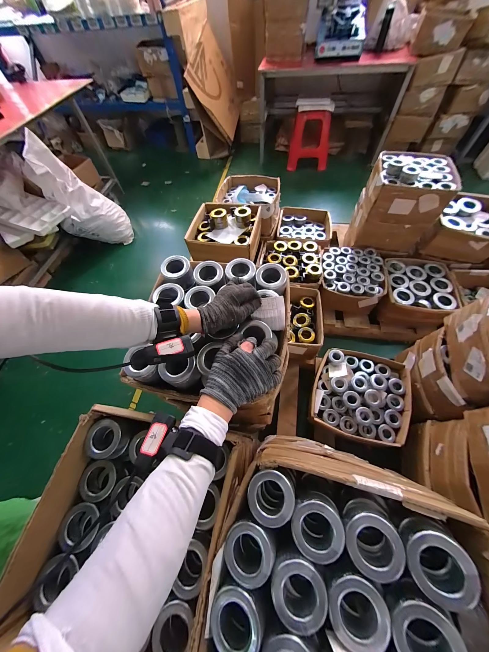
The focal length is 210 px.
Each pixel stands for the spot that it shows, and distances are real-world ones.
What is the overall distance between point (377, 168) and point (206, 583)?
161.0 centimetres

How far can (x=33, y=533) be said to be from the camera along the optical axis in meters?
0.35

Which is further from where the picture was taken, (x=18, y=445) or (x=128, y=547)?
(x=18, y=445)

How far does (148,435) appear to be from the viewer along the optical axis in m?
0.28

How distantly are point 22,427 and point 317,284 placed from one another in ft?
6.03

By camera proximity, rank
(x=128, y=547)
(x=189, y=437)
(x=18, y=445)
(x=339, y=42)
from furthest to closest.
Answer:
(x=339, y=42) → (x=18, y=445) → (x=189, y=437) → (x=128, y=547)

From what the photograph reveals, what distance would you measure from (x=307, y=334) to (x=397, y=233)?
0.74 meters

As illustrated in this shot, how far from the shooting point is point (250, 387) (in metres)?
0.33

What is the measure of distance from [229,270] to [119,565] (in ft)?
1.51

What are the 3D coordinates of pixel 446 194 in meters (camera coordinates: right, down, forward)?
(0.877, -0.571, 0.913)

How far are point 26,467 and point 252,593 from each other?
4.931 ft

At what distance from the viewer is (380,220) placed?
3.548ft

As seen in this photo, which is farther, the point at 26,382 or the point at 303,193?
the point at 303,193

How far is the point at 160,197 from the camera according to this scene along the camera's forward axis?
2.22 metres

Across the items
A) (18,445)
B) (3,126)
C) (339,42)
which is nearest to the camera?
(18,445)

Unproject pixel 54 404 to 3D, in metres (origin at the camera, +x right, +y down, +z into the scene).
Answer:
(-1.167, 0.480, 1.296)

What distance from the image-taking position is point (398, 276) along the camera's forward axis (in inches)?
45.18

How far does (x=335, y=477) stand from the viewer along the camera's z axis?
314mm

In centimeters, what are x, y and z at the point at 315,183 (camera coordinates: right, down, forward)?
(71.8, -144.3, 213.9)

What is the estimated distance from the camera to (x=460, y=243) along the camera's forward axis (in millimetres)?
1081

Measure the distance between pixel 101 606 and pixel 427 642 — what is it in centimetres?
38.0

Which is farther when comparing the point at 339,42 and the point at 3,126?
the point at 339,42

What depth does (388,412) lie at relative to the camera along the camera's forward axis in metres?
0.81
